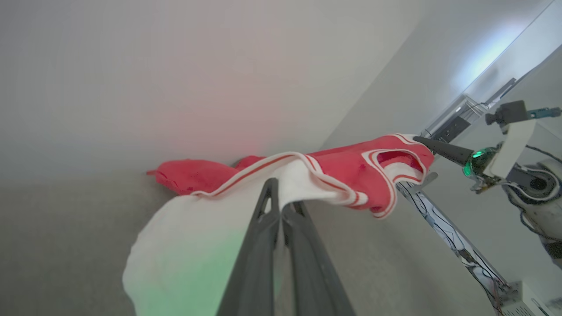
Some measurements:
From where this photo was taken, how far away is the point at (83, 285)?
19.2 centimeters.

How far back from the lens is the point at (60, 305)?
17.5 centimeters.

How far from the point at (60, 305) is the point at (83, 285)?
2.0 centimeters.

